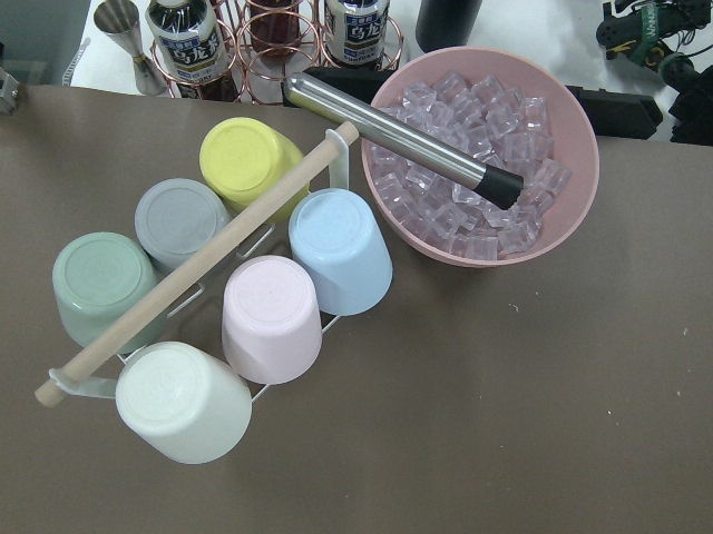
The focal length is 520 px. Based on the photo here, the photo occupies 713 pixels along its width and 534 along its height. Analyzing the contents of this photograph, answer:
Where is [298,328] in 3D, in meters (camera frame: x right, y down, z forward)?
(-0.037, 0.037, 0.324)

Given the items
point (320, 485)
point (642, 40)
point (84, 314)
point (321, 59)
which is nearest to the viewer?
point (84, 314)

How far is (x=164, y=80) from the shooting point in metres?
0.616

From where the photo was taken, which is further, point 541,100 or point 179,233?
point 541,100

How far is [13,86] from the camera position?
52.0 centimetres

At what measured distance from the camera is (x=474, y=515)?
448mm

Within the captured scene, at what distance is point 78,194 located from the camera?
503mm

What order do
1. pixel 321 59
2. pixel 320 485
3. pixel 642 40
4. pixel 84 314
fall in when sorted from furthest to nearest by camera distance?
pixel 642 40 → pixel 321 59 → pixel 320 485 → pixel 84 314

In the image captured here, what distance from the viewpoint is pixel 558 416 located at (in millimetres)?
472

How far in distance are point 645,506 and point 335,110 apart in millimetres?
433

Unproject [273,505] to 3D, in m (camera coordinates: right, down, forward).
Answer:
(-0.071, 0.202, 0.442)

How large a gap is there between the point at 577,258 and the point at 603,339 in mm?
82

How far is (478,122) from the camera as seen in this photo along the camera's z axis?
0.474 metres

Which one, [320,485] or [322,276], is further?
[320,485]

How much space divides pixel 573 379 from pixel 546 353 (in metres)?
0.034

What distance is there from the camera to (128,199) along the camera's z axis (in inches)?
19.84

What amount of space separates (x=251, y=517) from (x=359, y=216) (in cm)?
28.0

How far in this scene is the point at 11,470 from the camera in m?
0.438

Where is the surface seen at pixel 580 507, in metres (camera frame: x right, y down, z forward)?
(0.196, 0.209, 0.453)

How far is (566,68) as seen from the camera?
689mm

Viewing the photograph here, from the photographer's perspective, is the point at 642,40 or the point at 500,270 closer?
the point at 500,270

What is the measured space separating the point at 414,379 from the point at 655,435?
22.5cm

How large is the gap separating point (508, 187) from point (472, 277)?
0.109 m
